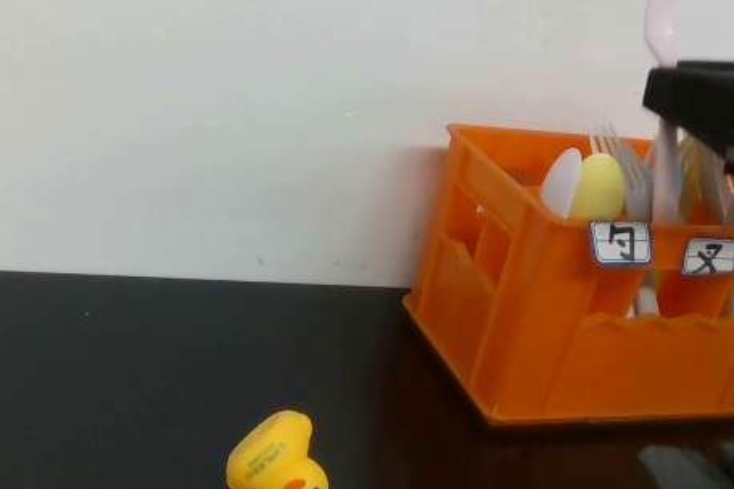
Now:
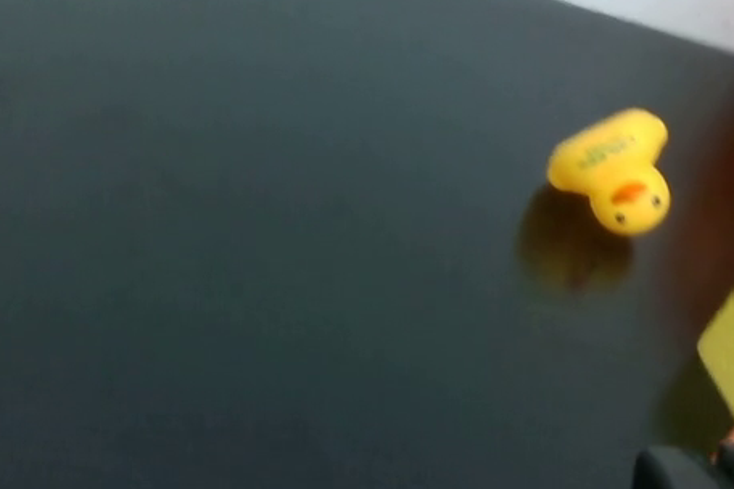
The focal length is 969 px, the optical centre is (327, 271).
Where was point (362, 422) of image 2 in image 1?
out of view
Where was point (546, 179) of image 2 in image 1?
[227, 485]
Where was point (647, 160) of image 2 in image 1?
[301, 454]
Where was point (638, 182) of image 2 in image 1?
[297, 479]
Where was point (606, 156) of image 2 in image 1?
[264, 465]
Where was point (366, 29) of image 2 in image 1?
[42, 373]
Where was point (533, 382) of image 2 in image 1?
out of view
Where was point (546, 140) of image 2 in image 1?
[223, 440]
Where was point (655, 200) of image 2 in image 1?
out of view
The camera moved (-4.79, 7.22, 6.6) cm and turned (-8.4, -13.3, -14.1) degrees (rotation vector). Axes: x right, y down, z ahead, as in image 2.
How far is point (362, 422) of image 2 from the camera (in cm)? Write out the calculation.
Match in image 1: out of view, so can't triangulate
Depth ≈ 28.6 cm
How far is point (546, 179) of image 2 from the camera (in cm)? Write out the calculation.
Match in image 1: (227, 485)
Lens distortion: small
Corrected for the turn = (227, 485) rotated by (8.4, 13.3, 14.1) degrees = (420, 338)
Disparity in y = 338 - 179 = 159 px
Pixels from centre = 338 - 271 = 67 px
Depth = (focal length * move down - pixels from centre * move ahead) / disparity = (969 * 7.22 - 67 * 6.6) / 159 = (6996.18 - 442.2) / 159 = 6553.98 / 159 = 41.2 cm
